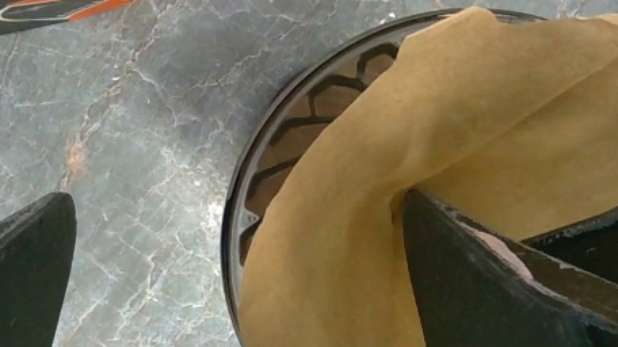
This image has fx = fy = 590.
Measured from the fingertips, the brown paper coffee filter at (480, 111) is 6.3cm away.
